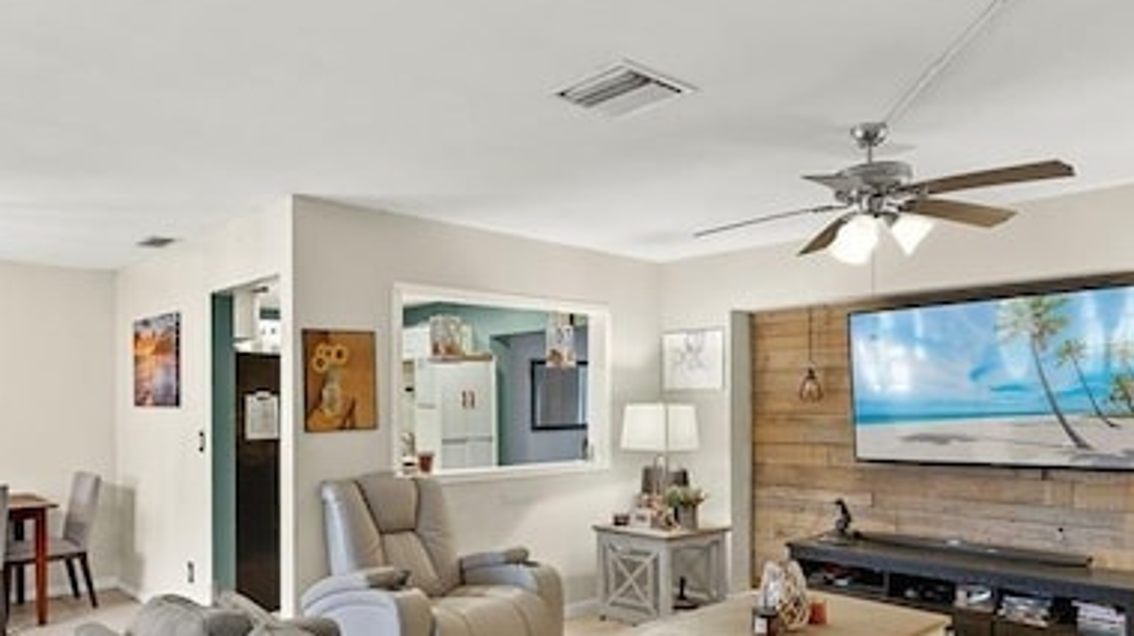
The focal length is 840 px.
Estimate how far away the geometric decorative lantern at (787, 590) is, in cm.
323.4
